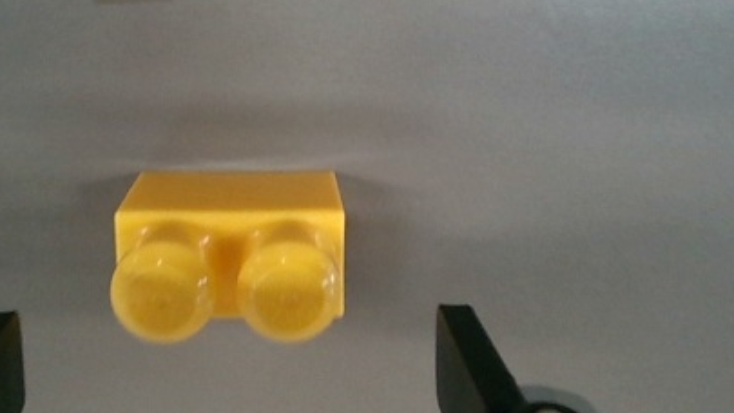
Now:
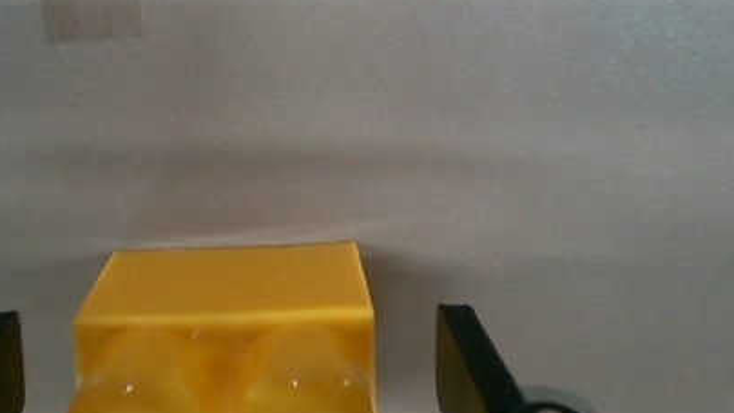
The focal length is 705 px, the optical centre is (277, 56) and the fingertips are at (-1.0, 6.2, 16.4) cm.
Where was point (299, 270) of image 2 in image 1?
[289, 188]
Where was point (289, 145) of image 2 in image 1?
[284, 92]
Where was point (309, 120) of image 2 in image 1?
[300, 72]
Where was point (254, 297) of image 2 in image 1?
[253, 204]
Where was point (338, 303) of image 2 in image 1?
[317, 209]
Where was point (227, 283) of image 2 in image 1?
[232, 194]
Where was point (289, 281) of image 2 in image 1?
[280, 195]
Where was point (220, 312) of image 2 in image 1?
[226, 212]
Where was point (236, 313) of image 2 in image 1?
[239, 213]
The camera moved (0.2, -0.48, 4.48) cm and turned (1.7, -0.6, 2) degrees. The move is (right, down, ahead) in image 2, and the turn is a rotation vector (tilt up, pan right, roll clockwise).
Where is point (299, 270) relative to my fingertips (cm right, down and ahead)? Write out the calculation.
Same point in image 1: (289, 188)
Lens distortion: small
Without the rotation = (289, 188) rotated by (-1.7, 0.6, -2) degrees = (301, 209)
Disparity in y = 209 − 270 = -61 px
Pixels from centre = 209 − 56 = 153 px
Depth = (focal length × move down − pixels from centre × move ahead) / disparity = (705 × (-0.48) − 153 × 4.48) / (-61) = (-338.4 − 685.44) / (-61) = -1023.84 / (-61) = 16.8 cm
Right of the camera = (x − centre x) × depth / focal length = (299 − 277) × 16.8 / 705 = 0.5 cm
Down from the camera = (y − centre y) × depth / focal length = (270 − 56) × 16.8 / 705 = 5.1 cm
Offset = (right, down, depth) − fingertips = (0.5, 5.1, 16.8) − (-1.0, 6.2, 16.4) = (1.5, -1.1, 0.4) cm
Between the fingers? maybe
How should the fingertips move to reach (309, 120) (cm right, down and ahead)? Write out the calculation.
Same point in image 1: (300, 72)
Lens distortion: small
Without the rotation = (300, 72) rotated by (-1.7, 0.6, -2) degrees = (308, 92)
Disparity in y = 92 − 120 = -28 px
Pixels from centre = 92 − 56 = 36 px
Depth = (focal length × move down − pixels from centre × move ahead) / disparity = (705 × (-0.48) − 36 × 4.48) / (-28) = (-338.4 − 161.28) / (-28) = -499.68 / (-28) = 17.8 cm
Right of the camera = (x − centre x) × depth / focal length = (309 − 277) × 17.8 / 705 = 0.8 cm
Down from the camera = (y − centre y) × depth / focal length = (120 − 56) × 17.8 / 705 = 1.6 cm
Offset = (right, down, depth) − fingertips = (0.8, 1.6, 17.8) − (-1.0, 6.2, 16.4) = (1.8, -4.6, 1.4) cm
Between the fingers? no
